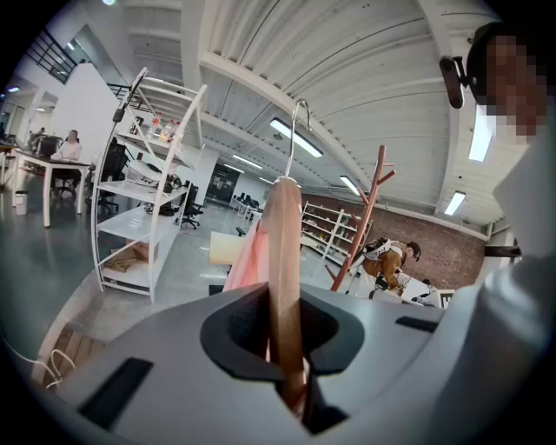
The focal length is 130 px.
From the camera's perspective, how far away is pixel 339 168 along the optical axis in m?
3.406

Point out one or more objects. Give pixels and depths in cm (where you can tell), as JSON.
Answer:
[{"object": "rack", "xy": [369, 209], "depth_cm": 52.8}, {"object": "hanger", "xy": [283, 260]}, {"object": "person", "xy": [395, 260]}]

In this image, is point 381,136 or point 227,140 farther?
point 227,140

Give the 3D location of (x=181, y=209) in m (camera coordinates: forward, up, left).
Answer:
(2.202, 0.223, 1.817)

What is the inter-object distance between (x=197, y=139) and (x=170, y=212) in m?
1.171

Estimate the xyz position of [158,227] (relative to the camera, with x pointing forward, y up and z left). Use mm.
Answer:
(1218, -67, 1351)

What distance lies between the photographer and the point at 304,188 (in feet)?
19.578

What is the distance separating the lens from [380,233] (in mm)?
3772

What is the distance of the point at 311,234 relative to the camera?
5.524 metres

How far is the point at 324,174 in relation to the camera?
4331mm

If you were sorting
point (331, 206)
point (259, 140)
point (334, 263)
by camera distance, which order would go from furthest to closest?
point (331, 206)
point (334, 263)
point (259, 140)

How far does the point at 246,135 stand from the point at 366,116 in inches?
113.18

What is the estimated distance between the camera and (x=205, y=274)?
1.778 metres

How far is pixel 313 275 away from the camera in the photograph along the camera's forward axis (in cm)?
300.0

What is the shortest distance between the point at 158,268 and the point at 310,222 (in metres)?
5.461

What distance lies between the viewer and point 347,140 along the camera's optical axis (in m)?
2.104

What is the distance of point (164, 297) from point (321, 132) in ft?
10.918

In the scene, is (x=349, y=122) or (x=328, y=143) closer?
(x=349, y=122)
